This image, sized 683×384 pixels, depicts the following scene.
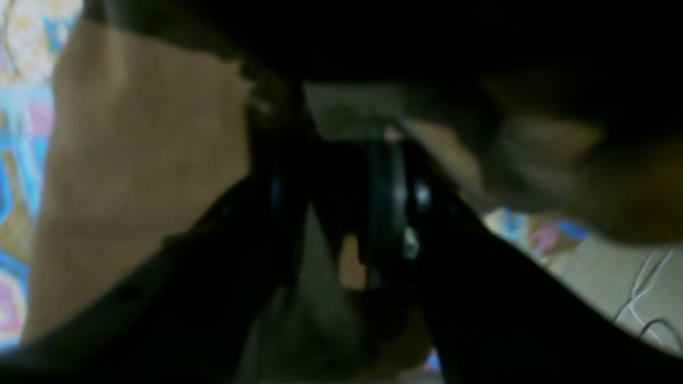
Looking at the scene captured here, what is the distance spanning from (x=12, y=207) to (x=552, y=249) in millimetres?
225

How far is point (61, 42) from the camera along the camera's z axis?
0.366 feet

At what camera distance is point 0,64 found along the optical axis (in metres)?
0.11

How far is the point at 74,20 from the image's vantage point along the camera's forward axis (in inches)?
4.38

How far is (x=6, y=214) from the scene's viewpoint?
0.12 m

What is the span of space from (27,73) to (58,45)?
14 mm

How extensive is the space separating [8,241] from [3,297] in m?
0.02

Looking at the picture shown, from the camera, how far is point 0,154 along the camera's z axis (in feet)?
0.38

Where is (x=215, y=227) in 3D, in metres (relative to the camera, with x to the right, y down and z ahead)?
(-0.027, 0.008, 0.079)

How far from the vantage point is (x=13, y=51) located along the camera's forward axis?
0.368 feet

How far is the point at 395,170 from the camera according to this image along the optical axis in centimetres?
8.8

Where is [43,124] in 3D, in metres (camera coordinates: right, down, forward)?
(-0.094, -0.022, 0.114)

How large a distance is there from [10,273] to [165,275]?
0.10 metres

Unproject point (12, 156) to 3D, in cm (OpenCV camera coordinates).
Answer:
(-10.6, -1.1, 11.6)

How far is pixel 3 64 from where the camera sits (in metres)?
0.11

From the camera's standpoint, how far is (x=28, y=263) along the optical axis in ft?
0.39
